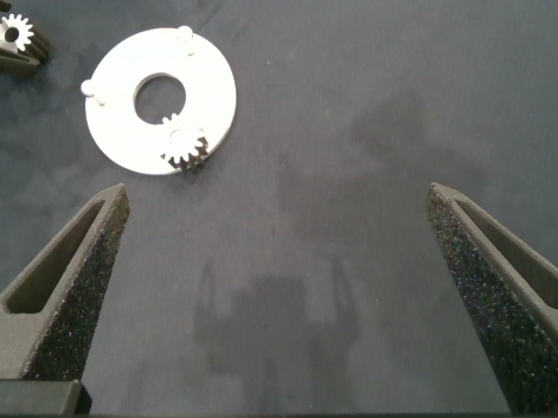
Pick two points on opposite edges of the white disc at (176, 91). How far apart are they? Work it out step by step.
Physical span ≈ 13.6 cm
Endpoints: (94, 137), (227, 63)
Span in pixels = √((227 − 94)² + (137 − 63)²) = 152 px
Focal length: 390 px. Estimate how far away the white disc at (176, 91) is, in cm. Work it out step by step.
Distance = focal length × physical span / span in pixels = 390 × 13.6 / 152 = 34.9 cm
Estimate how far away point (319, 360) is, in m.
0.305
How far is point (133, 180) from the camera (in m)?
0.344
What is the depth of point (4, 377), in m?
0.066
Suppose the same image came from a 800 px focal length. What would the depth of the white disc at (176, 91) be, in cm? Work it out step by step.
Distance = focal length × physical span / span in pixels = 800 × 13.6 / 152 = 71.6 cm
